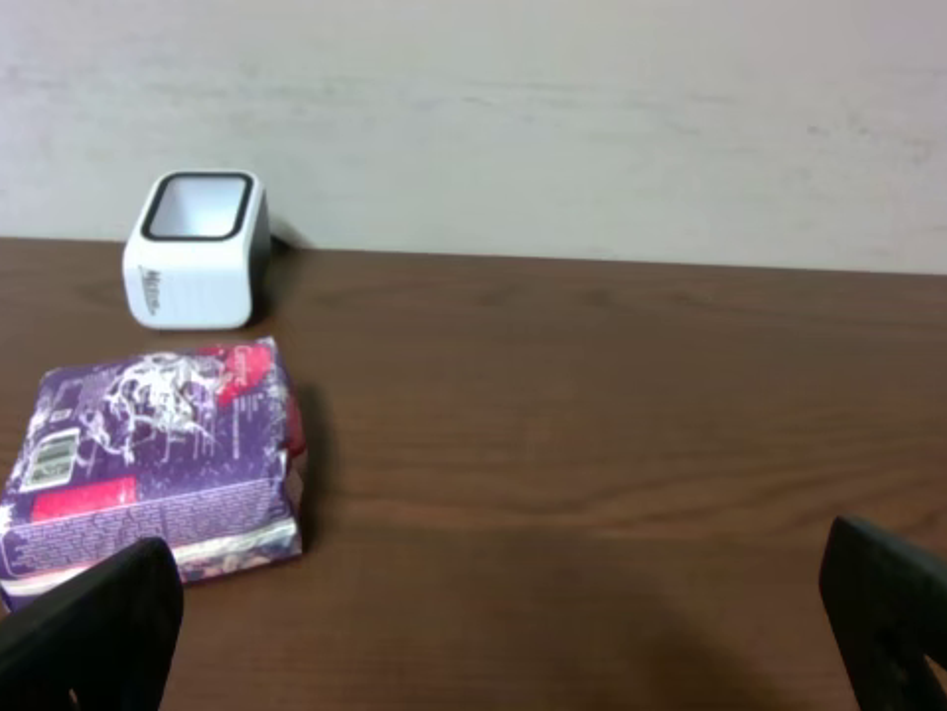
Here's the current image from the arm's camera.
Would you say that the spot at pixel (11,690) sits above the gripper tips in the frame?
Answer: no
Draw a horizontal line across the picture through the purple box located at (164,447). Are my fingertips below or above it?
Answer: below
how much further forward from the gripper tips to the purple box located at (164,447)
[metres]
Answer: 0.161 m
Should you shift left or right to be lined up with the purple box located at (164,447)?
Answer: left
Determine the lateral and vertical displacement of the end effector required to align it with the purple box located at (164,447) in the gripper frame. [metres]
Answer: 0.140 m to the left and 0.080 m down
